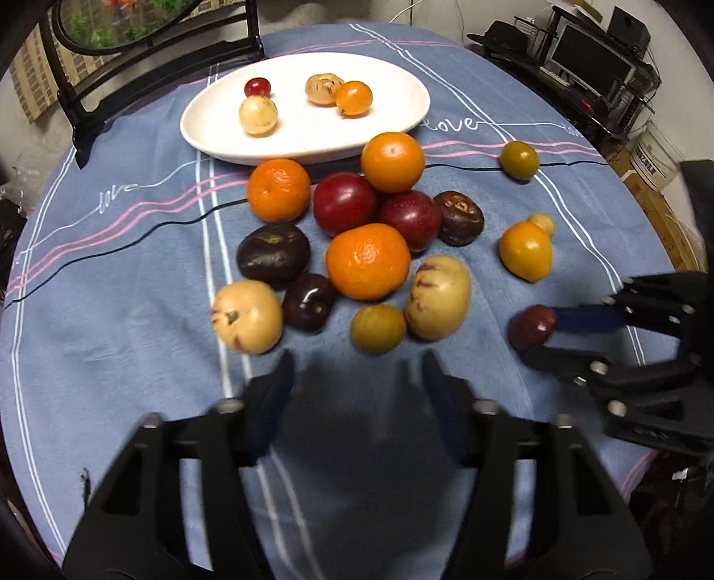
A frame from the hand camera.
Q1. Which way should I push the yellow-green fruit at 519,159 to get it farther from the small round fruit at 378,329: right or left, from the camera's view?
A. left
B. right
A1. B.

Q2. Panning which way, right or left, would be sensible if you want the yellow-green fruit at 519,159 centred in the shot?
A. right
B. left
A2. A.

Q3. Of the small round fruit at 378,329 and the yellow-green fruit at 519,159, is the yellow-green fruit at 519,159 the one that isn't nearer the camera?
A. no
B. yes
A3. B.

